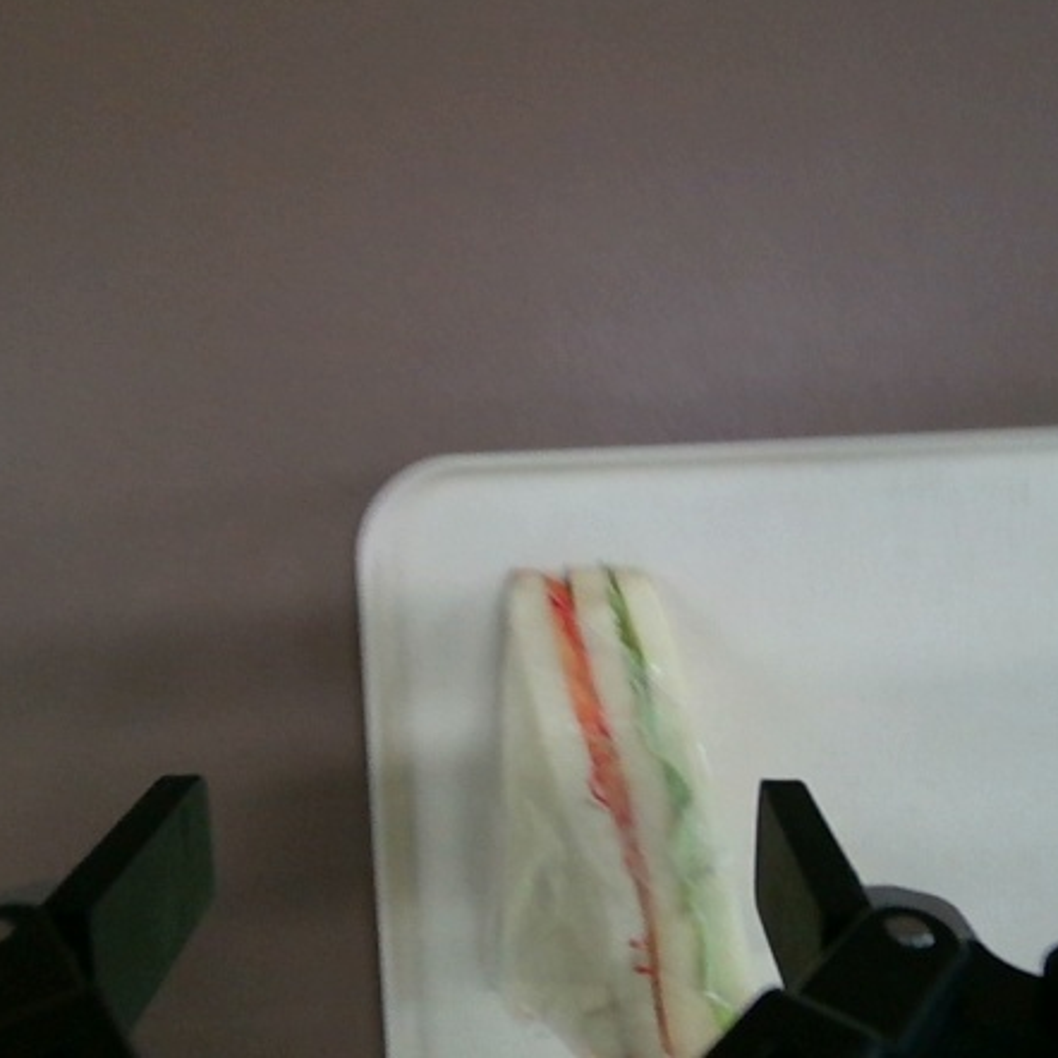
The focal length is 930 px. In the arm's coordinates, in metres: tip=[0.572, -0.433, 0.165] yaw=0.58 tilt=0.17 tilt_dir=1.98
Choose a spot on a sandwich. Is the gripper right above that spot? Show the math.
Sandwich: at (599, 819)
Where the gripper would land: (508, 656)
Error right in the image ≈ 0.027 m
Error up in the image ≈ -0.044 m
Image right, in the arm's axes = (cos(yaw), sin(yaw)) = (cos(0.58), sin(0.58)) = (0.836, 0.548)
Image up, in the arm's axes = (-sin(yaw), cos(yaw)) = (-0.548, 0.836)
Move = error right × image right + error up × image up = 0.027 × (0.836, 0.548) + (-0.044) × (-0.548, 0.836) = (0.047, -0.022) m
New position = tip + move = (0.572, -0.433) + (0.047, -0.022) = (0.619, -0.455) m
Length of the move = √(0.047² + (-0.022)²) = 0.052 m
Lined up (within 0.02 m)? 0.052 ≥ 0.02, so no
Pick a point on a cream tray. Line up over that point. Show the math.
Cream tray: at (982, 628)
Where the gripper would land: (508, 656)
Error right in the image ≈ 0.167 m
Error up in the image ≈ 0.005 m
Image right, in the arm's axes = (cos(yaw), sin(yaw)) = (cos(0.58), sin(0.58)) = (0.836, 0.548)
Image up, in the arm's axes = (-sin(yaw), cos(yaw)) = (-0.548, 0.836)
Move = error right × image right + error up × image up = 0.167 × (0.836, 0.548) + 0.005 × (-0.548, 0.836) = (0.137, 0.096) m
New position = tip + move = (0.572, -0.433) + (0.137, 0.096) = (0.709, -0.337) m
Length of the move = √(0.137² + 0.096²) = 0.167 m
Lined up before moving (within 0.02 m)? 0.167 ≥ 0.02, so no
